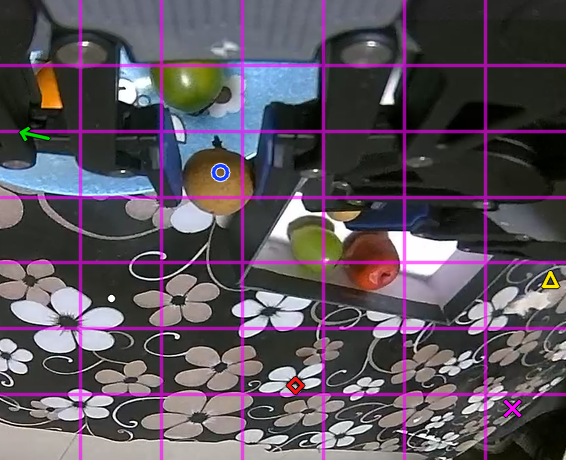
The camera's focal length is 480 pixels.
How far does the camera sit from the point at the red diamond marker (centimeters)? 43.1
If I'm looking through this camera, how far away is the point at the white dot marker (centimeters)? 29.7
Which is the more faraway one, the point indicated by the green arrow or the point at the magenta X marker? point at the magenta X marker
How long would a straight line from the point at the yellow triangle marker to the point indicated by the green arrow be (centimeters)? 46.5
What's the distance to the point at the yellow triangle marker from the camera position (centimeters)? 42.1
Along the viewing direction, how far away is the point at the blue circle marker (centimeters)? 13.3
